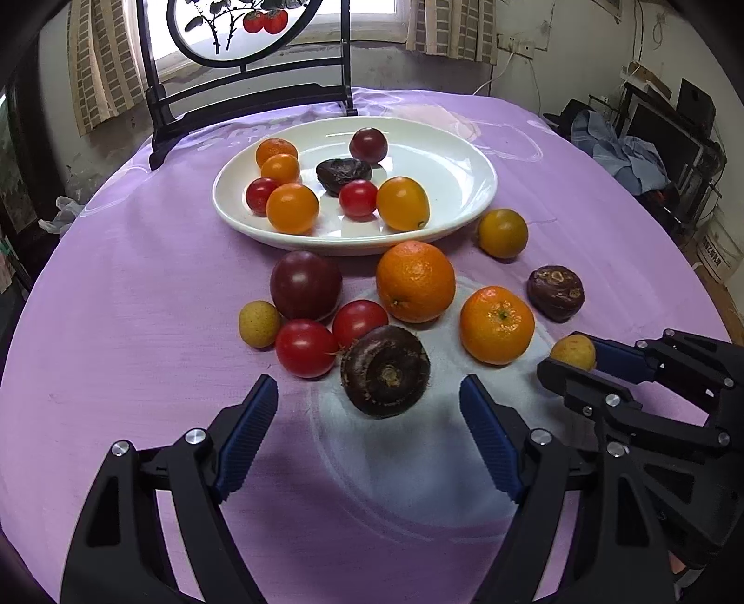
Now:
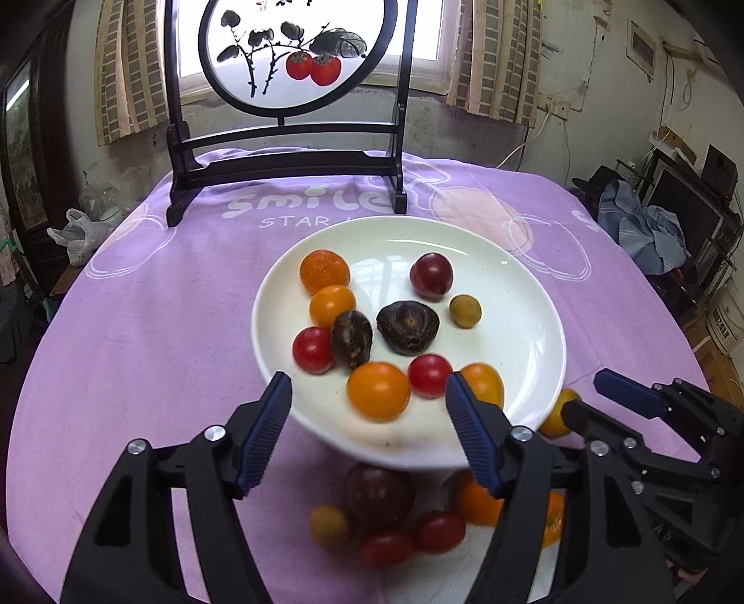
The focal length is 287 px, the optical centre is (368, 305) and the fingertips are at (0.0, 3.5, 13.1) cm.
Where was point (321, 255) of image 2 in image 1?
[271, 139]
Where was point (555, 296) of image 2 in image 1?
[500, 167]
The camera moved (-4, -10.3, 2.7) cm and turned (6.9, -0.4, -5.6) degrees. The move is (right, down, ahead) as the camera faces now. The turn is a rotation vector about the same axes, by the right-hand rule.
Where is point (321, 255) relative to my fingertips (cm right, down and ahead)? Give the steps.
In image 1: (271, 139)
Lens distortion: too large to triangulate
Depth ≈ 23.6 cm
Right of the camera = (x − centre x) × depth ÷ focal length = (321 − 368) × 23.6 ÷ 287 = -3.9 cm
Down from the camera = (y − centre y) × depth ÷ focal length = (255 − 305) × 23.6 ÷ 287 = -4.1 cm
Offset = (right, down, depth) − fingertips = (-3.9, -4.1, 23.6) − (0.0, 3.5, 13.1) = (-3.9, -7.6, 10.5) cm
Between the fingers? no
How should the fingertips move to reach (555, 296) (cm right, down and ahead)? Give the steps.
In image 1: (500, 167)
Lens distortion: too large to triangulate
Depth ≈ 28.1 cm
Right of the camera ≈ 21.7 cm
Down from the camera ≈ -1.1 cm
Offset = (right, down, depth) − fingertips = (21.7, -1.1, 28.1) − (0.0, 3.5, 13.1) = (21.7, -4.6, 15.0) cm
Between the fingers? no
